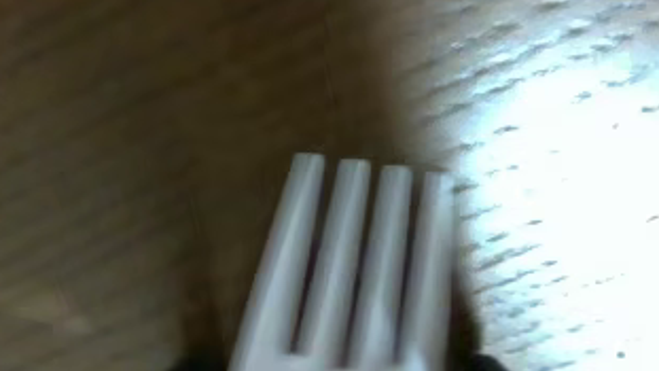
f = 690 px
[request] How much is the distance from the surface at <85, 151> to the surface at <149, 210>, in mm?
[reply] 10 mm
[request] Give the depth of the surface at <200, 348> relative to the camera. (Unit: mm)
[reply] 94 mm
[request] For this image, determine the depth of the surface at <441, 185>. (Unit: mm)
[reply] 83 mm
[request] distance from the surface at <1, 352> to the surface at <564, 117>, in mm?
[reply] 79 mm
[request] What depth would a depth sensor at the camera report for the surface at <564, 117>, in mm?
[reply] 79 mm
[request] Not the pixel distance, the real one: how far is the surface at <441, 185> from the surface at <90, 121>, in mm?
[reply] 41 mm
[request] How far back from the lens is the surface at <149, 210>, in mm?
[reply] 83 mm
